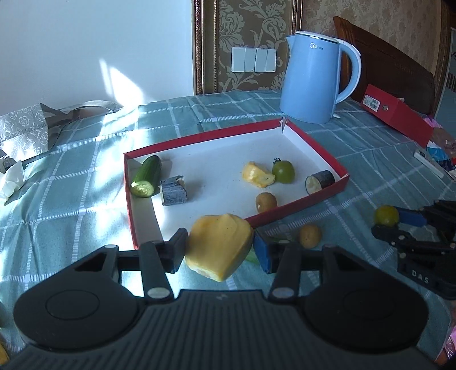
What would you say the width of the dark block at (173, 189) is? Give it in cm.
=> roughly 3.1 centimetres
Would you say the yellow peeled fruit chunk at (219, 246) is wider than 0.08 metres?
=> no
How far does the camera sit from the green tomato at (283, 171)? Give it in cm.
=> roughly 30.2 centimetres
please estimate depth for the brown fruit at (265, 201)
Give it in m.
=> roughly 0.260 metres
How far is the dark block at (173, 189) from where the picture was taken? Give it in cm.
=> roughly 26.1 centimetres
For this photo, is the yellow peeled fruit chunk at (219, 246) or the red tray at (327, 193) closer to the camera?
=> the yellow peeled fruit chunk
